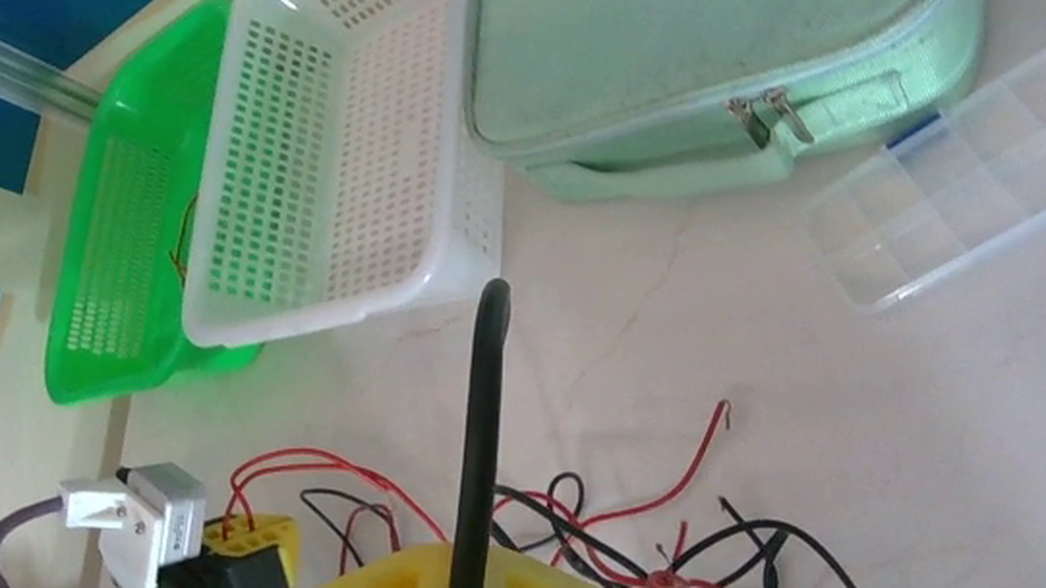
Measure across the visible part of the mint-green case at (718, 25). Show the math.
Physical span ≈ 25.9 cm
Endpoints: (472, 25), (981, 25)
Span in pixels = 981 - 472 = 509 px
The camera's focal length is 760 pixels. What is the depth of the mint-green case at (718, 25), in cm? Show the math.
Depth = focal length * physical span / span in pixels = 760 * 25.9 / 509 = 38.7 cm
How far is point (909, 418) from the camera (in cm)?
33.8
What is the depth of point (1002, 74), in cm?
34.2
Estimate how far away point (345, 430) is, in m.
0.579
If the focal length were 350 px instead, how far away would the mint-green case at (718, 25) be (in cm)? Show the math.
Depth = focal length * physical span / span in pixels = 350 * 25.9 / 509 = 17.8 cm
